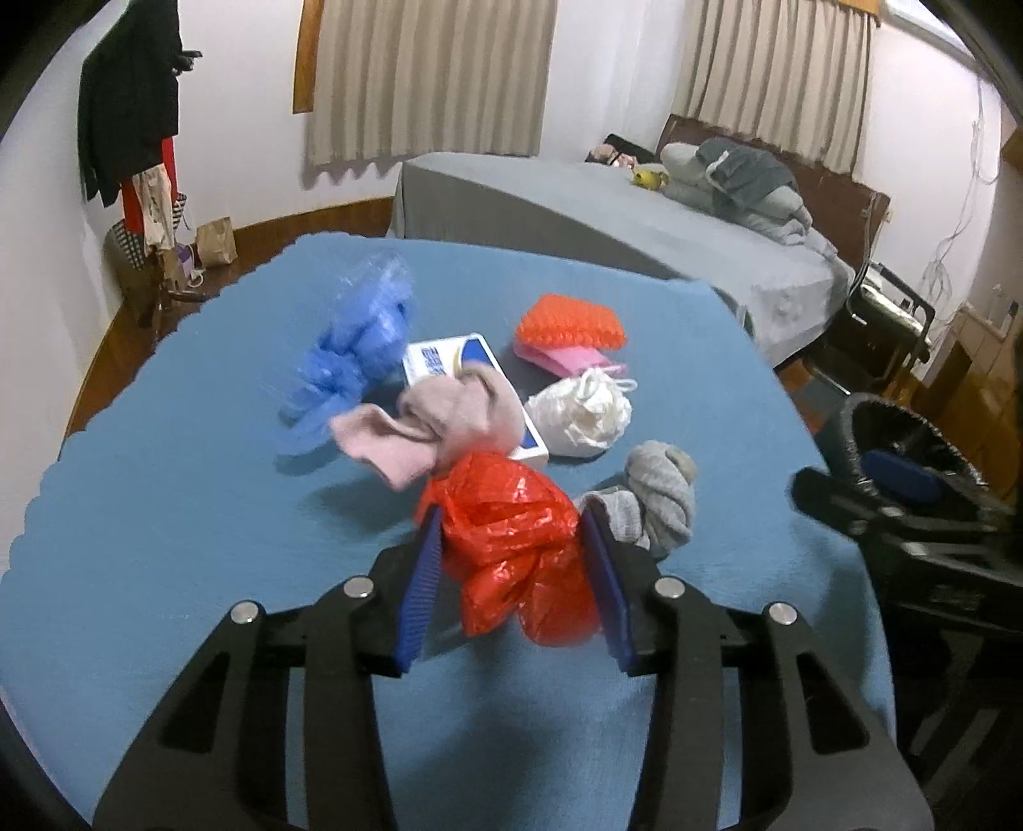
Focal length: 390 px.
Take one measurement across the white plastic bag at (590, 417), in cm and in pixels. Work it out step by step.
Real size ~ 4.6 cm
Endpoints: (568, 377), (608, 449)
Apparent size = sqrt((608 - 568)**2 + (449 - 377)**2) = 82 px
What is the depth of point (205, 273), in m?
1.535
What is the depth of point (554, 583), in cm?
10.9
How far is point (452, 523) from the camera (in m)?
0.116
